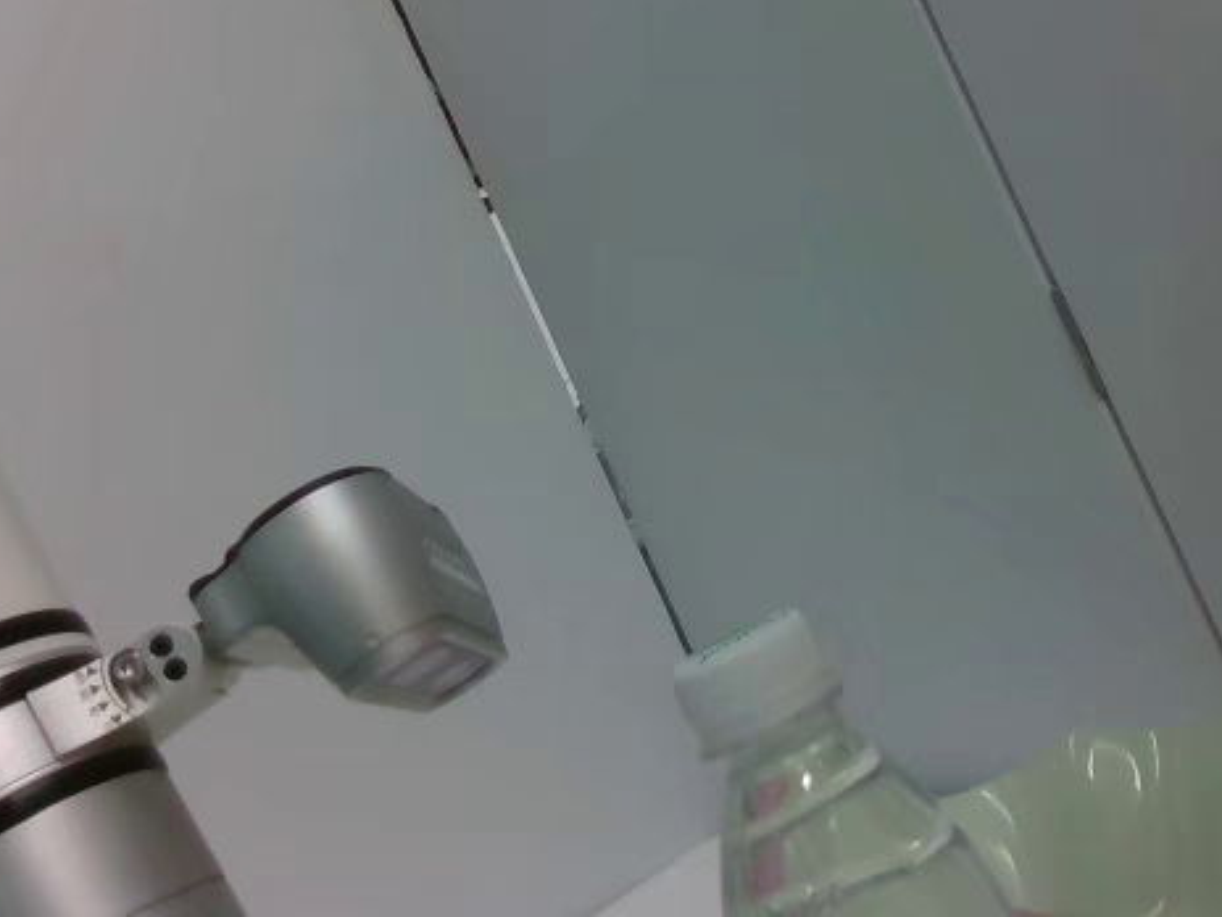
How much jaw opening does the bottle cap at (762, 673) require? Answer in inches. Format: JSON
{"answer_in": 0.8}

